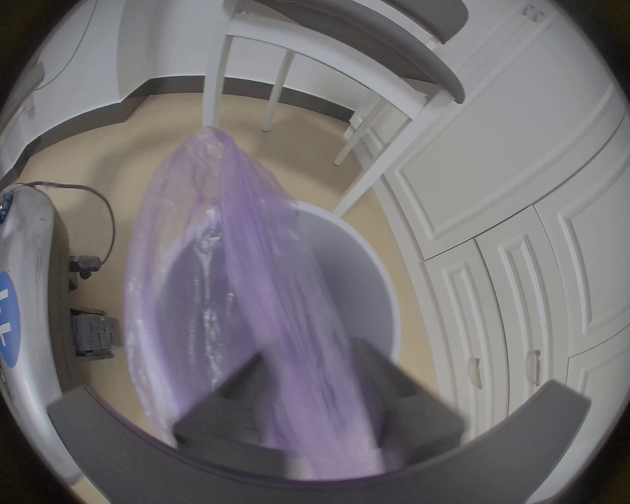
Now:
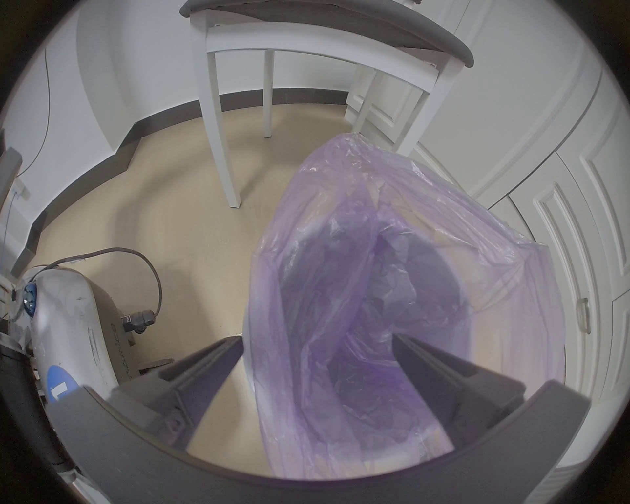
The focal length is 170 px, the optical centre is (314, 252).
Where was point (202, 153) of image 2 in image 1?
[198, 126]
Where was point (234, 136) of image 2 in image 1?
[233, 120]
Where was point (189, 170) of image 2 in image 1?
[180, 138]
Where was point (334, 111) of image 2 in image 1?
[337, 126]
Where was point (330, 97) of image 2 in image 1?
[338, 113]
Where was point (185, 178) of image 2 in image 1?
[173, 145]
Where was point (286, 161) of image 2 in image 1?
[273, 157]
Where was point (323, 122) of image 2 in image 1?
[322, 132]
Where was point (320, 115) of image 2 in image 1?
[322, 126]
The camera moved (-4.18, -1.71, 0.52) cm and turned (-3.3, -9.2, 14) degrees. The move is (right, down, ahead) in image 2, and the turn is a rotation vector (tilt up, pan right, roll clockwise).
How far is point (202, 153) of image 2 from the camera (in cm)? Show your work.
Match in image 1: (198, 126)
Lens distortion: too large to triangulate
Estimated depth: about 49.9 cm
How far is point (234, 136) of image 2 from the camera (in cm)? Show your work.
Match in image 1: (233, 120)
Lens distortion: too large to triangulate
Estimated depth: about 56.7 cm
